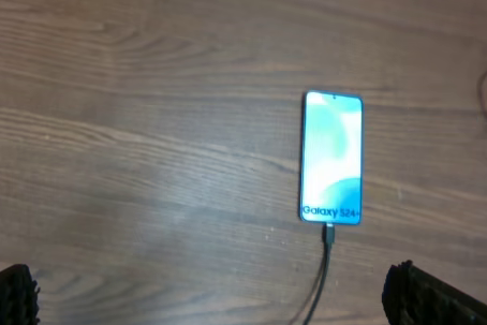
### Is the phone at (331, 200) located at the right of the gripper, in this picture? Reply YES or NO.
YES

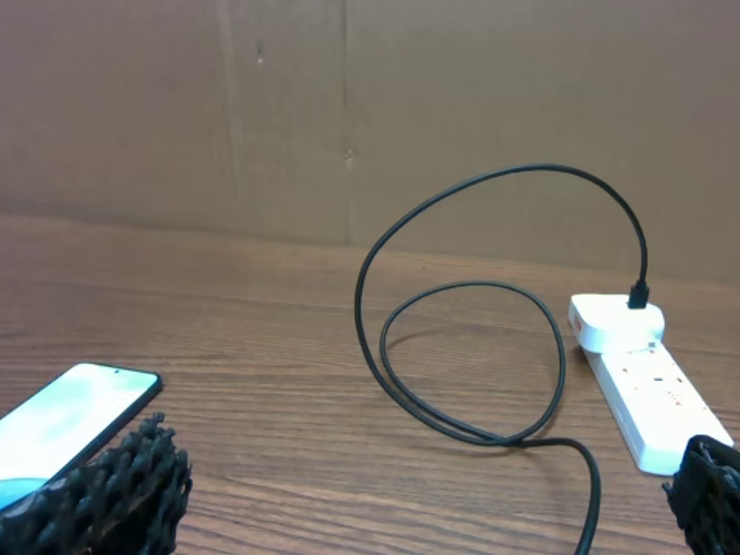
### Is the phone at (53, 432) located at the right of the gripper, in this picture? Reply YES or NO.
NO

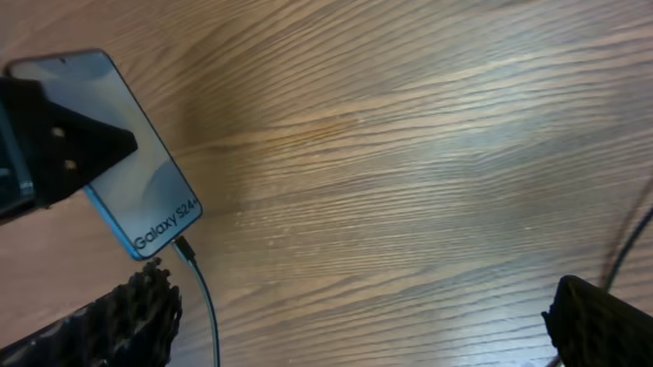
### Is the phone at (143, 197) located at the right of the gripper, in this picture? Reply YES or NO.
NO

